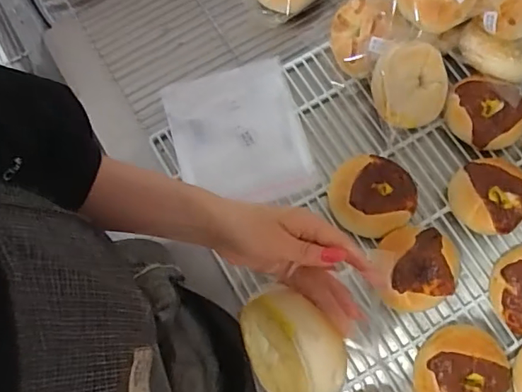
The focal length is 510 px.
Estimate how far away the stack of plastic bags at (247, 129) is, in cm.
73.2
